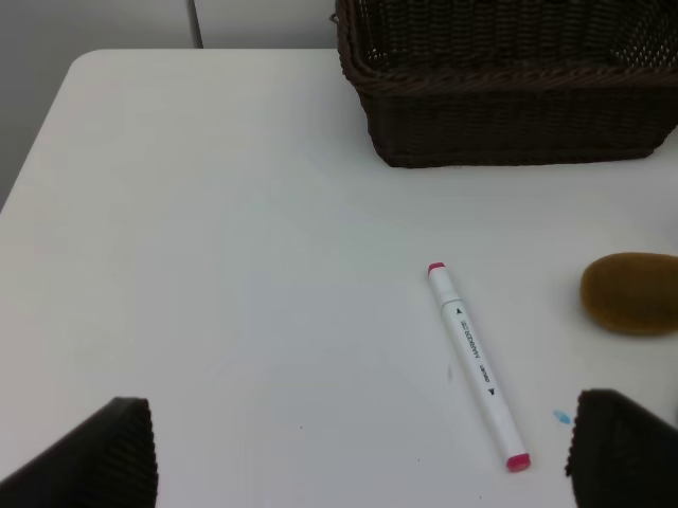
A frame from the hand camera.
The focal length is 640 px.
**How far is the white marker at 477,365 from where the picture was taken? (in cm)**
about 40.4 cm

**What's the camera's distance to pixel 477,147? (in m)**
about 0.534 m

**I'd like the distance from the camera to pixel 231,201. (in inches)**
about 20.8 in

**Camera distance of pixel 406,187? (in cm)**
about 53.9 cm

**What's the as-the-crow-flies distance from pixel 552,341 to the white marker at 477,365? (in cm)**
about 6.4 cm

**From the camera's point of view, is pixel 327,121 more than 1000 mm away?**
no

